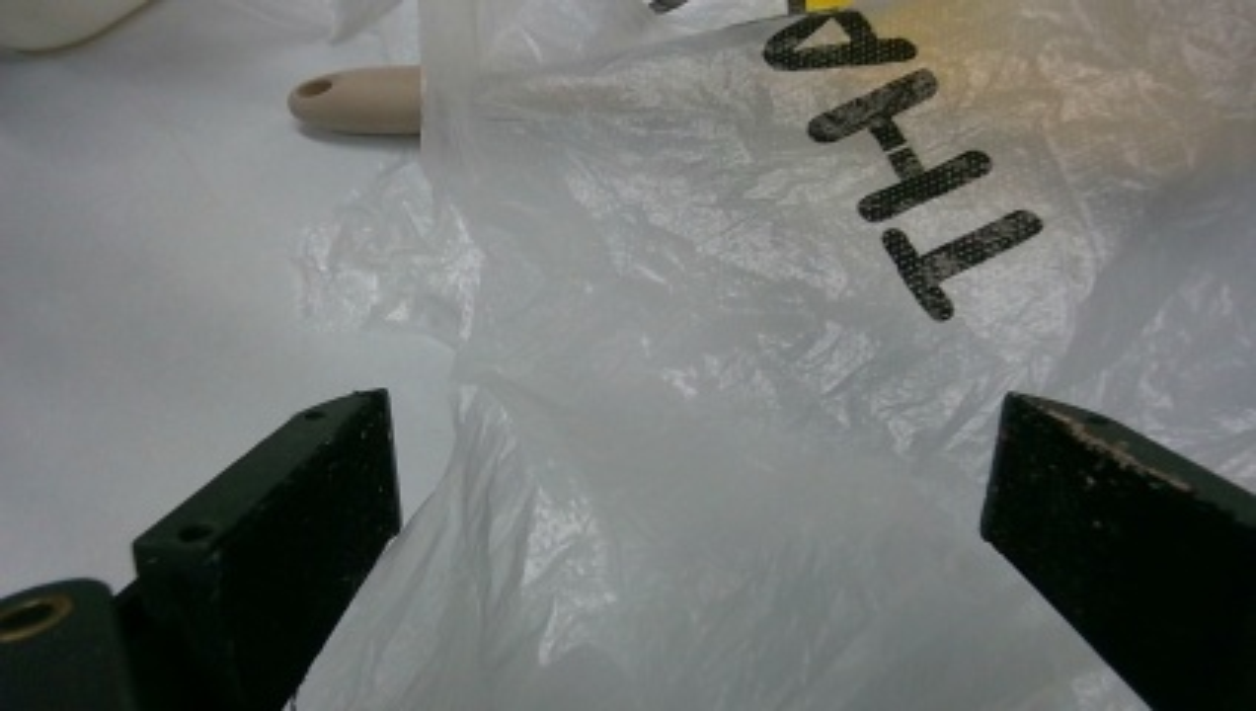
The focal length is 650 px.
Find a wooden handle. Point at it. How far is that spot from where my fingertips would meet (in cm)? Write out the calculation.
Where the fingertips would meet: pixel (677, 392), depth ≈ 11.2 cm
Wooden handle: pixel (359, 99), depth ≈ 20.9 cm
Ahead = object depth − fingertip depth = 20.9 − 11.2 = 9.7 cm
Right of the fingertips ≈ -9.6 cm
Down from the fingertips ≈ -9.0 cm
Total distance = √(ahead² + right² + down²) = √(9.7² + (-9.6)² + (-9.0)²) = 16.3 cm
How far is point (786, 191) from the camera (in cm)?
18.1
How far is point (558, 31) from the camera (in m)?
0.222
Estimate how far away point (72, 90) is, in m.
0.236
